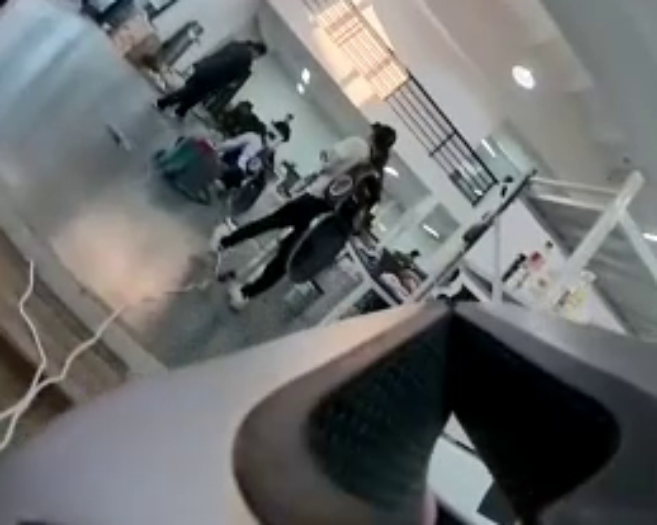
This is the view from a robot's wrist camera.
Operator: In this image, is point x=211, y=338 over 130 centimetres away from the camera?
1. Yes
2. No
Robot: 1.
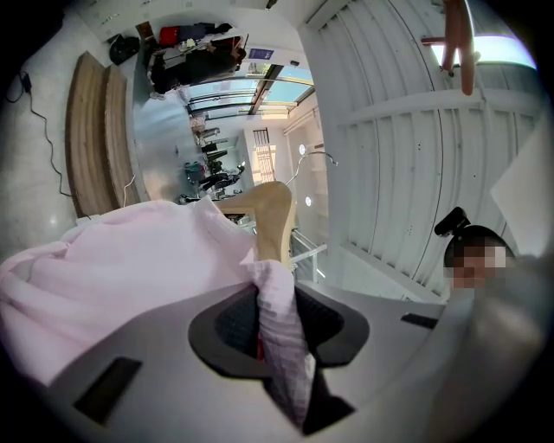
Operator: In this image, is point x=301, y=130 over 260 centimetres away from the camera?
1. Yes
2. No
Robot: 1.
